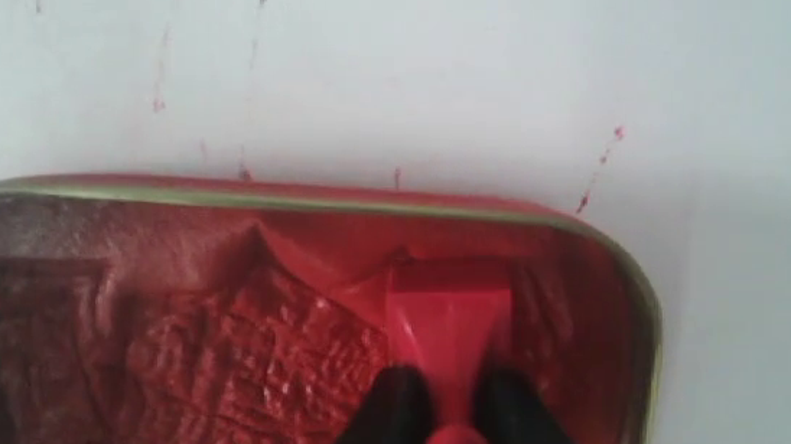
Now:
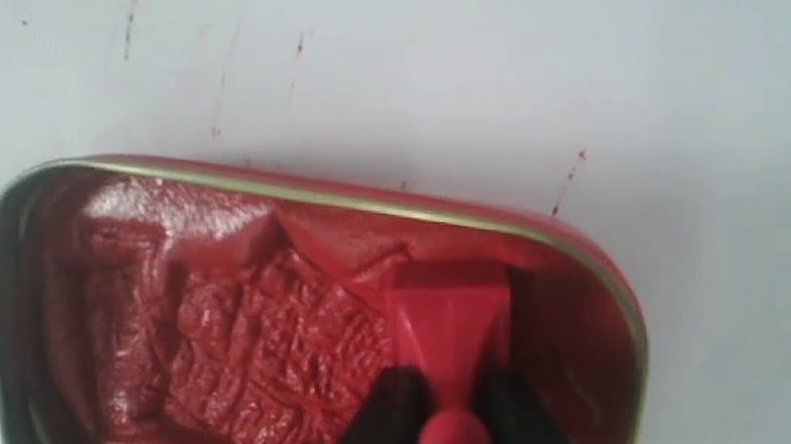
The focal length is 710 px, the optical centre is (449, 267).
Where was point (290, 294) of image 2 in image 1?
[268, 315]
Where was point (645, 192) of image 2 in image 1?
[709, 173]
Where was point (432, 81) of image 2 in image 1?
[442, 31]
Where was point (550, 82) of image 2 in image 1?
[595, 33]
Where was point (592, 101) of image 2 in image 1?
[647, 57]
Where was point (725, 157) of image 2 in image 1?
out of view
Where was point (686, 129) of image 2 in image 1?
[763, 92]
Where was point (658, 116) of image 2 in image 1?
[730, 76]
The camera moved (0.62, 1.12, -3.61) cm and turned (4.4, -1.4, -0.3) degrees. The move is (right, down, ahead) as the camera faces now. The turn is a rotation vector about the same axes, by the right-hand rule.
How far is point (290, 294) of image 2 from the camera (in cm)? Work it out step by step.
In image 1: (268, 315)
Lens distortion: small
With the camera's turn undone = (268, 315) rotated by (-4.4, 1.4, 0.3) degrees = (285, 369)
Shift in y = 369 - 294 = 75 px
Pixels from centre = 369 - 267 = 102 px
Depth = (focal length * move down - pixels from centre * move ahead) / shift = (710 * 1.12 - 102 * (-3.61)) / 75 = (795.2 - (-368.22)) / 75 = 1163.42 / 75 = 15.5 cm
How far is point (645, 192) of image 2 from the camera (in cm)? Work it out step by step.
In image 1: (709, 173)
Lens distortion: small
With the camera's turn undone = (709, 173) rotated by (-4.4, 1.4, 0.3) degrees = (727, 229)
Shift in x = 727 - 645 = 82 px
Pixels from centre = 727 - 449 = 278 px
Depth = (focal length * move right - pixels from centre * move ahead) / shift = (710 * 0.62 - 278 * (-3.61)) / 82 = (440.2 - (-1003.58)) / 82 = 1443.78 / 82 = 17.6 cm
